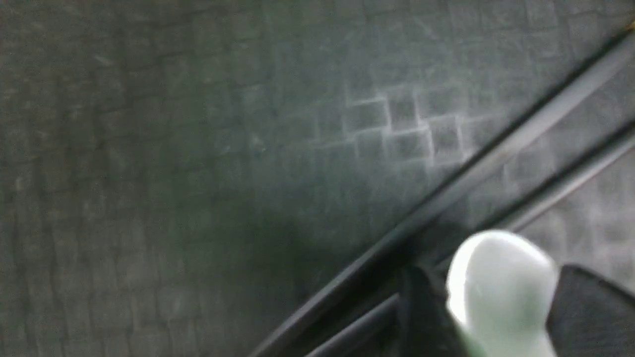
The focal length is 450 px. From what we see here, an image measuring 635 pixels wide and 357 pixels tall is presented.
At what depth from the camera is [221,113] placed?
12.8cm

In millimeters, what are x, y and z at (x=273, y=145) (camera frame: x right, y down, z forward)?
(-15, -12, 126)

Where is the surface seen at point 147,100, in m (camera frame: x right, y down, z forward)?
(-0.051, -0.025, 0.129)

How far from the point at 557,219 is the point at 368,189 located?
5.1 cm

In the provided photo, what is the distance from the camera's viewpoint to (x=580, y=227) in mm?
121

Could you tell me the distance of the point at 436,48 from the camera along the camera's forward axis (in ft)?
0.406

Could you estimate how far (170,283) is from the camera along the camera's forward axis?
0.417 feet

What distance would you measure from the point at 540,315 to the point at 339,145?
67 mm

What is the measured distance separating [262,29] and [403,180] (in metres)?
0.058

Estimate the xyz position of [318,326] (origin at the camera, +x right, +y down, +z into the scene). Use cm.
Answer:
(-0.2, 3.9, 12.5)

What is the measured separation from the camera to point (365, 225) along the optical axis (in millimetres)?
124

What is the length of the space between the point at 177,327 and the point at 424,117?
90mm

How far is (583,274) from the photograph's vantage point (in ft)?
0.340

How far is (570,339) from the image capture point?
4.02 inches

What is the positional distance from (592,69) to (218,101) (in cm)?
10.2

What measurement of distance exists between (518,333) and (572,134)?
0.054 m

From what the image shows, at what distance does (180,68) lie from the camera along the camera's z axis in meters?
0.129

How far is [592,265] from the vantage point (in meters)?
0.121
